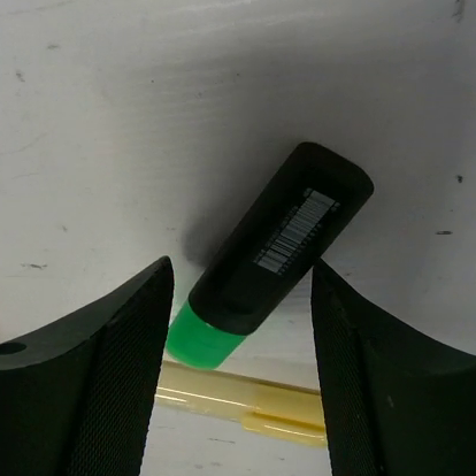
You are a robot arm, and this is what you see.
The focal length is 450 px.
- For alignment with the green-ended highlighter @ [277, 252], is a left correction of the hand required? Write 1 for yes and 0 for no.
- 0
